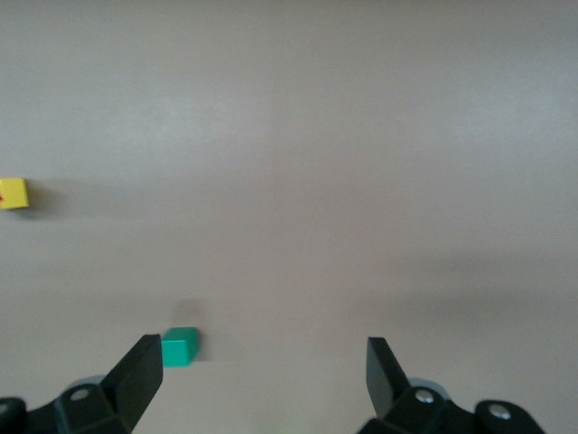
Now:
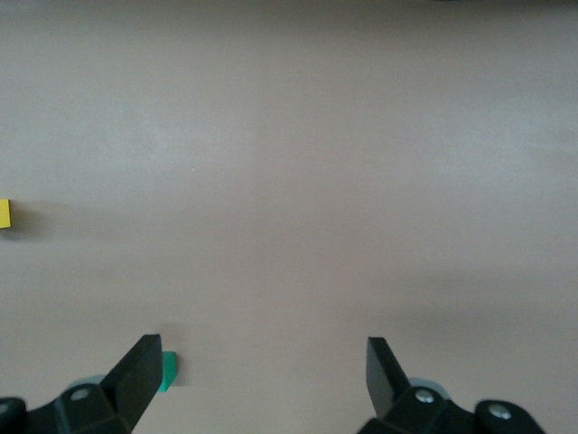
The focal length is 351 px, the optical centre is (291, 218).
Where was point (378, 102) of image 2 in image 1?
[400, 59]
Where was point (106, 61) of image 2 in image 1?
[111, 29]
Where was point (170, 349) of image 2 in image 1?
[191, 325]
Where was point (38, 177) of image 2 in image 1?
[50, 154]
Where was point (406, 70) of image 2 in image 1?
[430, 21]
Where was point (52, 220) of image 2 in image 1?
[67, 197]
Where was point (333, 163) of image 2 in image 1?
[353, 127]
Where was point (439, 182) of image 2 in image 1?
[467, 143]
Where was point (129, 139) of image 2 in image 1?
[140, 111]
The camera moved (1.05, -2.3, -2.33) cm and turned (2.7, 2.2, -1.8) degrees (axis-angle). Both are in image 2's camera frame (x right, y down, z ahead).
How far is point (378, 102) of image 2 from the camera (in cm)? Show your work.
In image 1: (400, 59)
Lens distortion: small
Corrected for the turn = (400, 59) rotated by (-2.7, -2.2, 1.8) degrees = (388, 83)
Shift in y = 83 − 102 = -19 px
Pixels from centre = 83 − 218 = -135 px
Depth = (focal length × move down − pixels from centre × move ahead) / shift = (351 × (-2.3) − (-135) × (-2.33)) / (-19) = (-807.3 − 314.55) / (-19) = -1121.85 / (-19) = 59.0 cm
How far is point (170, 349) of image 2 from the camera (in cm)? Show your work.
In image 1: (191, 325)
Lens distortion: small
Corrected for the turn = (191, 325) rotated by (-2.7, -2.2, 1.8) degrees = (171, 341)
Shift in y = 341 − 349 = -8 px, too small to triangulate
Depth by eye ≈ 63.3 cm
